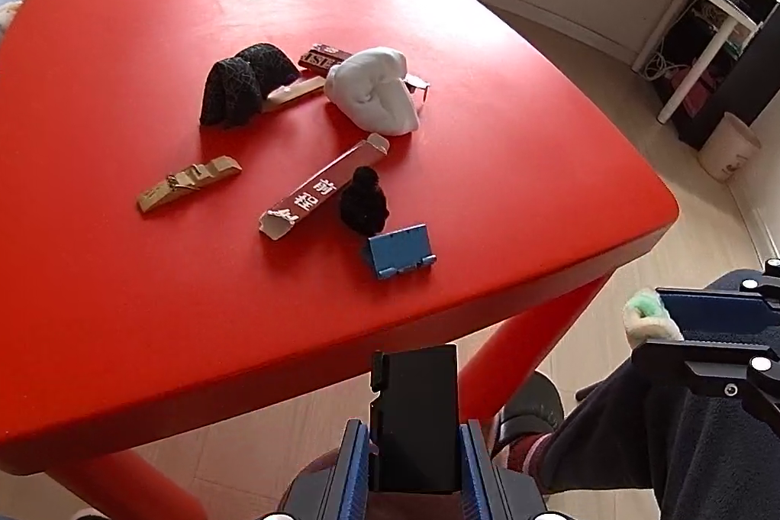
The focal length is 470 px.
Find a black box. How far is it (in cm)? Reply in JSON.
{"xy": [414, 420], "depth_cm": 12.4}
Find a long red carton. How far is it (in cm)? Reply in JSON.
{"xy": [325, 186], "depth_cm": 22.4}
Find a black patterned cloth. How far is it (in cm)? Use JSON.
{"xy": [245, 81], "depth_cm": 22.9}
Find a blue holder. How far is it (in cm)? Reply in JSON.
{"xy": [401, 253], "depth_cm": 22.2}
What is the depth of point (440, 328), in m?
0.24
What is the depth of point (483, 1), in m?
1.71
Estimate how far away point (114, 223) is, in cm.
19.7
